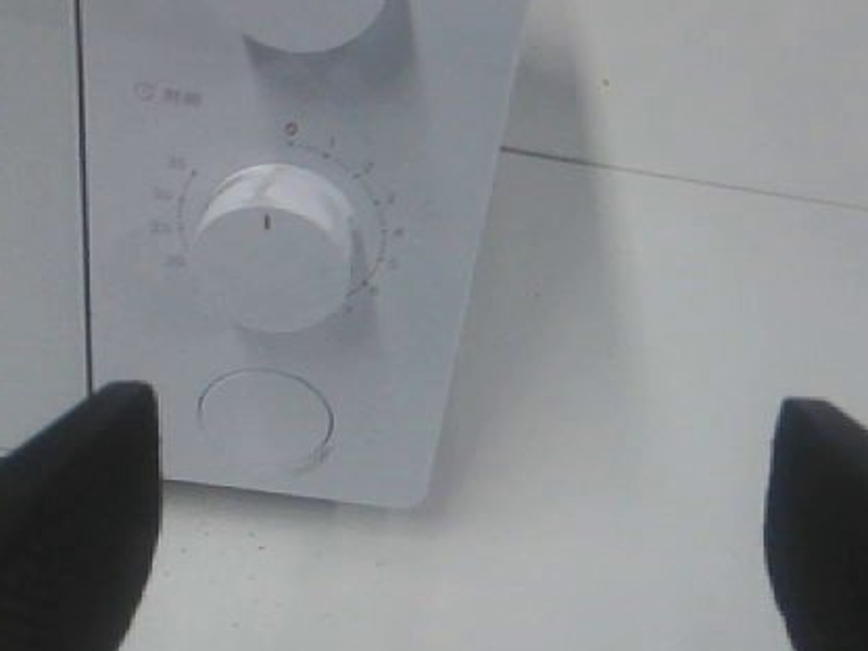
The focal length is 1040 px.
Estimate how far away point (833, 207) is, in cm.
52.3
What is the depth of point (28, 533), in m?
0.08
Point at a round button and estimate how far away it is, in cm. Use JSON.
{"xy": [266, 420], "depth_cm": 27.1}
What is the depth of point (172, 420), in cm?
27.1
